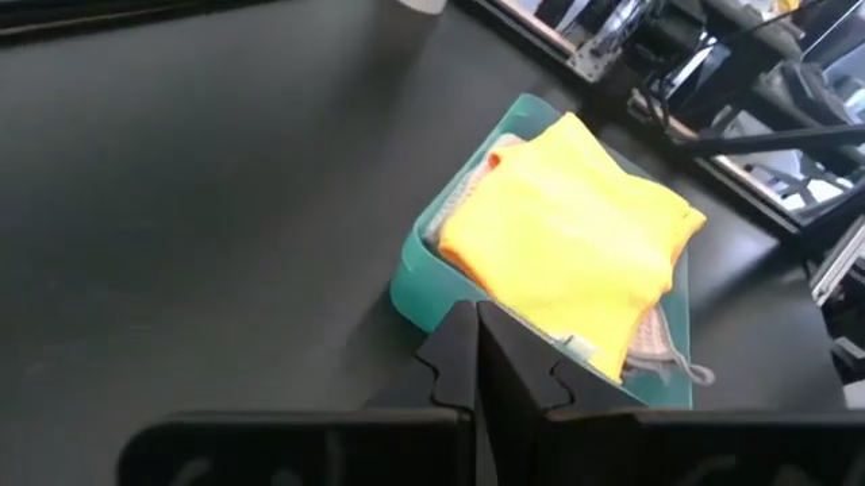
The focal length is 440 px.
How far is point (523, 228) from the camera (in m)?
0.279
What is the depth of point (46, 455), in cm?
17.5
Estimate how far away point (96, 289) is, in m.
0.219
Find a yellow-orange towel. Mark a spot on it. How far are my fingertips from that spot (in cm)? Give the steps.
Where the fingertips would meet: at (476, 324), depth: about 11.0 cm
Yellow-orange towel: at (565, 235), depth: about 28.6 cm
Forward = object depth - fingertip depth = 28.6 - 11.0 = 17.6 cm
Right of the fingertips: about 7.4 cm
Down from the fingertips: about -2.7 cm
Total distance = sqrt(forward^2 + right^2 + down^2) = sqrt(17.6^2 + 7.4^2 + (-2.7)^2) = 19.3 cm
